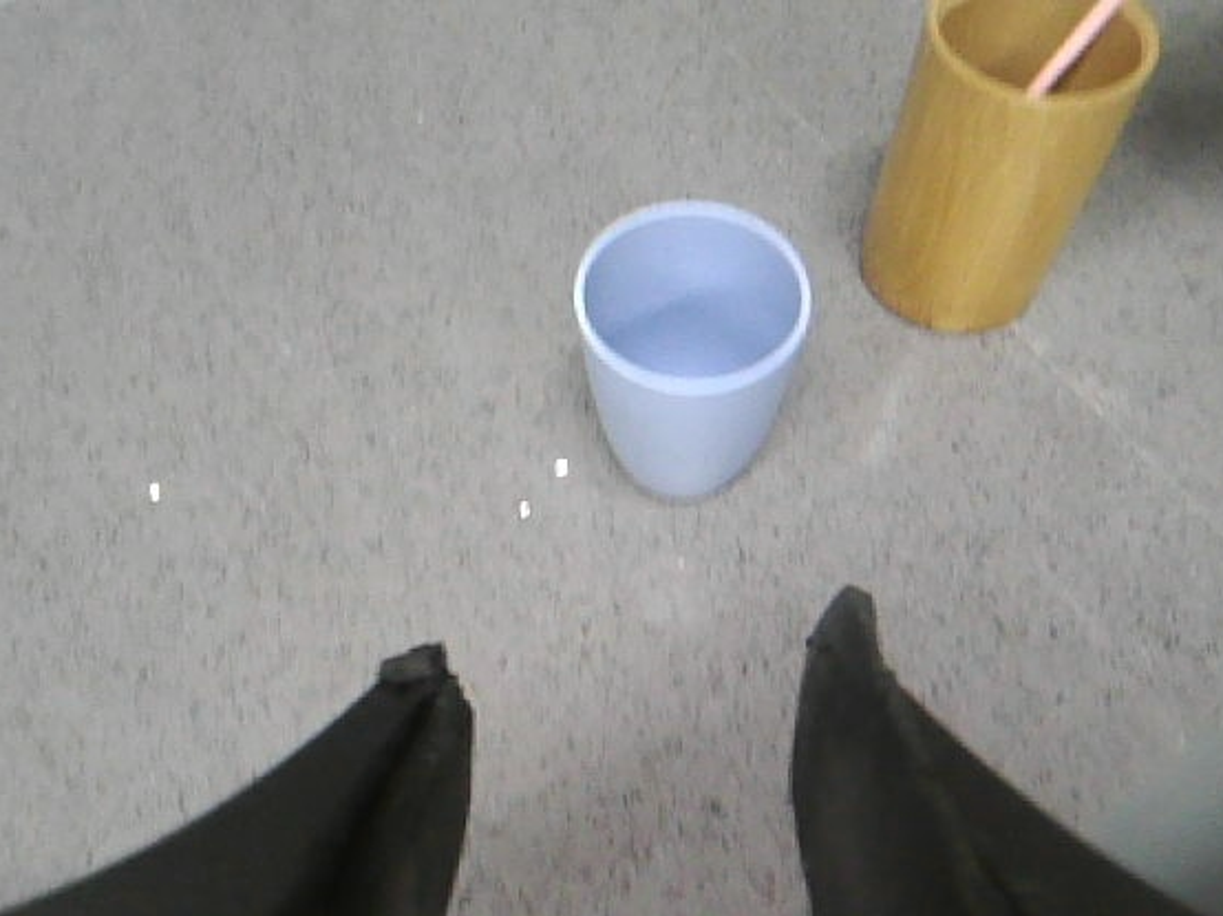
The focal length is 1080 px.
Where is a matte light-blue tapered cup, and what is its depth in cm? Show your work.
Location: (692, 303)
Edge pixels: (672, 201), (730, 480)
Apparent span = sqrt((730 - 672)^2 + (480 - 201)^2) = 285 px
True span ≈ 10.7 cm
Depth = focal length * true span / apparent span = 1080 * 10.7 / 285 = 40.5 cm
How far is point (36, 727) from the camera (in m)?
0.395
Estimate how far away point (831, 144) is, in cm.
53.6
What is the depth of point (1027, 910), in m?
0.072
